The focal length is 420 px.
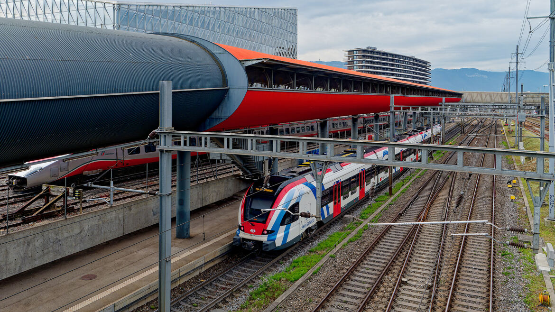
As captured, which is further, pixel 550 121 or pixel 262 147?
pixel 262 147

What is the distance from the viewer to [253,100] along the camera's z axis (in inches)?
650

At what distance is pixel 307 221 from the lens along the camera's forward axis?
17.8 metres

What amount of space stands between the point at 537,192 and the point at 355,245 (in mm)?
13033

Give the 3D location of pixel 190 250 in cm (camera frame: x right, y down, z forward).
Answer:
(-333, 362, 1619)

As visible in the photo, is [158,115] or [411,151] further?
[411,151]

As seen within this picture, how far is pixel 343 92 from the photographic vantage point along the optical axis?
85.4 ft

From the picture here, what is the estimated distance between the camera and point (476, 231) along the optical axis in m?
19.8

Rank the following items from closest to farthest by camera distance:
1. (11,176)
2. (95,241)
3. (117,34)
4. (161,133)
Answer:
(161,133), (117,34), (95,241), (11,176)

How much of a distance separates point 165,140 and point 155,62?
3.38 metres

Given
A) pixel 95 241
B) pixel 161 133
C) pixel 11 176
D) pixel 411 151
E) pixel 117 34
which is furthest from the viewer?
pixel 411 151

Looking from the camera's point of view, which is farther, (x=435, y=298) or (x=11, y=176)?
(x=11, y=176)

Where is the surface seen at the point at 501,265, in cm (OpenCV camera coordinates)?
(820, 402, 1549)

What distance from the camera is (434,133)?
47.1m

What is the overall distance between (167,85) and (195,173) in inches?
616

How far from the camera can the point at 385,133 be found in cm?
4603

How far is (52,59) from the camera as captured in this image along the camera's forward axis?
10398 mm

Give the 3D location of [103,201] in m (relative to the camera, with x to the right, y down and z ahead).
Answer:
(-7.85, 2.04, 19.11)

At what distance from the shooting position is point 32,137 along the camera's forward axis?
10383 millimetres

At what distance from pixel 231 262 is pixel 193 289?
275 cm

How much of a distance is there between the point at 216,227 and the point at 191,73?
796 cm

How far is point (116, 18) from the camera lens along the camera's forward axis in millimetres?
51438

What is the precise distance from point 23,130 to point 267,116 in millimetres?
10631
